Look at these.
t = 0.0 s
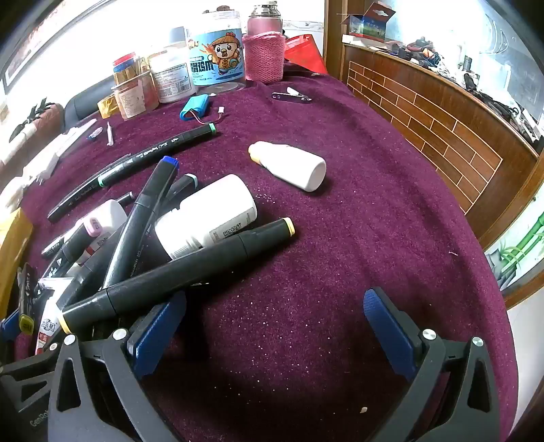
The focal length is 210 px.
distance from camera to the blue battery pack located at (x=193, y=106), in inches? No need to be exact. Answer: about 9 in
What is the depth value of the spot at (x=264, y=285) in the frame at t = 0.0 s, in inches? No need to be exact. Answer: about 5 in
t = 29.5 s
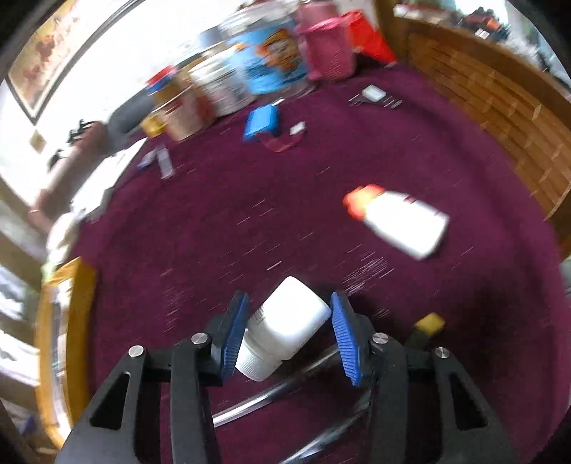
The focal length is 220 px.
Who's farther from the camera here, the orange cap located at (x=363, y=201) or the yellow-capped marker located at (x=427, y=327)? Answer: the orange cap
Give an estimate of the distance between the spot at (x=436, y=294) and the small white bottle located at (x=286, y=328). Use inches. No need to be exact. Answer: about 4 in
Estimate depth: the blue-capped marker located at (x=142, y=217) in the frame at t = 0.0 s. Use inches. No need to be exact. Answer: about 4 in
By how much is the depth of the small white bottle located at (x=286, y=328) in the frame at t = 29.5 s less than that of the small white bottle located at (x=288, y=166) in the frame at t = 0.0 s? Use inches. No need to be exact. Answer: 2 in
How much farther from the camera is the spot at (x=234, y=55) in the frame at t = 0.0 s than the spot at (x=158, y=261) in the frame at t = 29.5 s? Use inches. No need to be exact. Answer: 2 in
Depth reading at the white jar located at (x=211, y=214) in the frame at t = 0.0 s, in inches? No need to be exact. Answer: about 4 in
